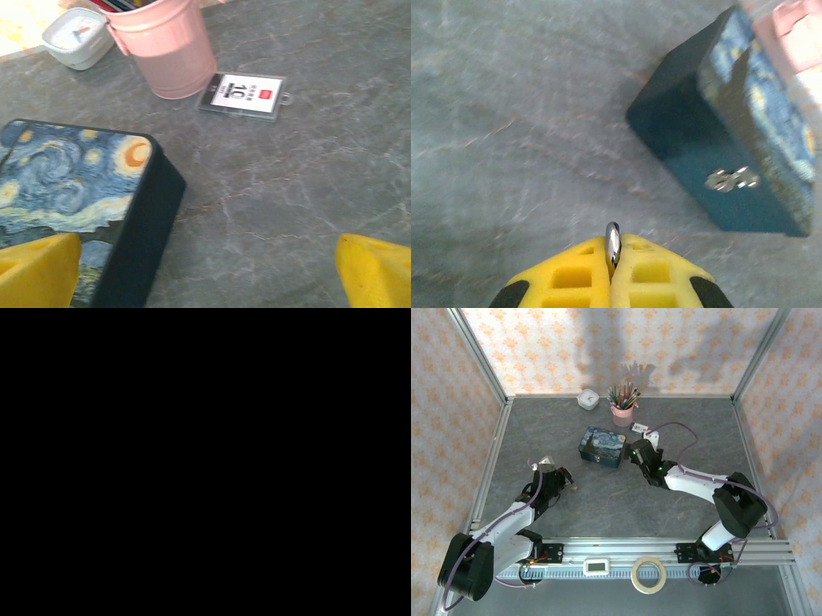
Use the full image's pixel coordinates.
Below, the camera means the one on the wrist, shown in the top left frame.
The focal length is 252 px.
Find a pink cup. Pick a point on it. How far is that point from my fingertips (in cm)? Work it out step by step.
Where the fingertips would meet: pixel (209, 246), depth ≈ 9.3 cm
Pink cup: pixel (168, 52), depth ≈ 25.0 cm
Ahead = object depth - fingertip depth = 25.0 - 9.3 = 15.7 cm
Right of the fingertips ≈ -4.0 cm
Down from the fingertips ≈ -13.5 cm
Total distance = sqrt(ahead^2 + right^2 + down^2) = sqrt(15.7^2 + (-4.0)^2 + (-13.5)^2) = 21.1 cm
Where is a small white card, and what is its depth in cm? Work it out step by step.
Pixel: (242, 96)
Edge pixels: (205, 90), (282, 99)
Span in the image = sqrt((282 - 205)^2 + (99 - 90)^2) = 78 px
True span ≈ 8.7 cm
Depth = focal length * true span / span in the image = 252 * 8.7 / 78 = 28.1 cm
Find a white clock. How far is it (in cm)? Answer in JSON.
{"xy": [77, 36], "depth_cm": 38.0}
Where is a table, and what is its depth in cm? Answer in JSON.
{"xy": [308, 180], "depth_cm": 21.7}
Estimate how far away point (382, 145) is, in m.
0.215
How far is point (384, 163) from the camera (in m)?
0.208
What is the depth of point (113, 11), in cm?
21.6
